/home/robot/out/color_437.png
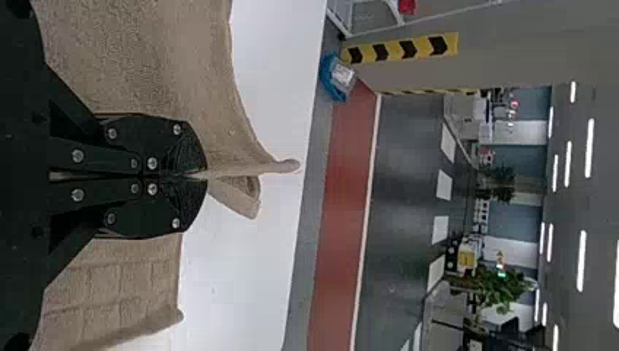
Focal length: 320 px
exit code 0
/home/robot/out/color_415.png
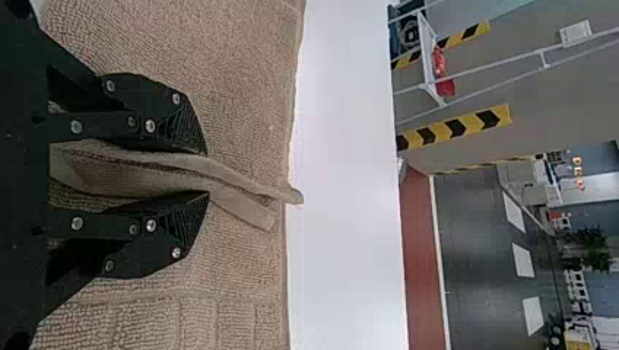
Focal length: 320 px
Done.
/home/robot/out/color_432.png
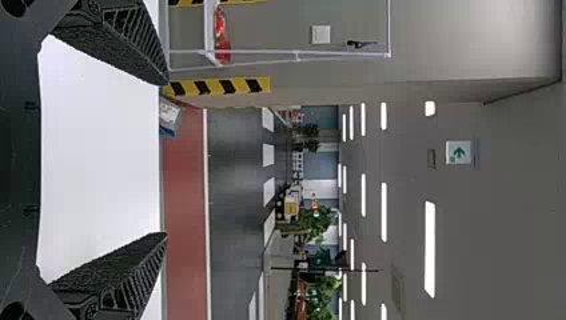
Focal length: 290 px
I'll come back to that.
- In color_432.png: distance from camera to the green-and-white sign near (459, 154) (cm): 280
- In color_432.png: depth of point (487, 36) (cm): 186
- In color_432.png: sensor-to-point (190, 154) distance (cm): 276
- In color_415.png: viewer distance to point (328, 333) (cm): 28
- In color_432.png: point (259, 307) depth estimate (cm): 579
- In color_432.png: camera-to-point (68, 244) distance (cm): 34
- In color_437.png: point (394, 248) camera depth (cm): 405
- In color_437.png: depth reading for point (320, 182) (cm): 232
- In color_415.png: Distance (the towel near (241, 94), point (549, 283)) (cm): 1066
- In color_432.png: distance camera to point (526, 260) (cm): 218
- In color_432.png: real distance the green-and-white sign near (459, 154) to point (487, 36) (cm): 126
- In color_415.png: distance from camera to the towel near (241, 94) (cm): 25
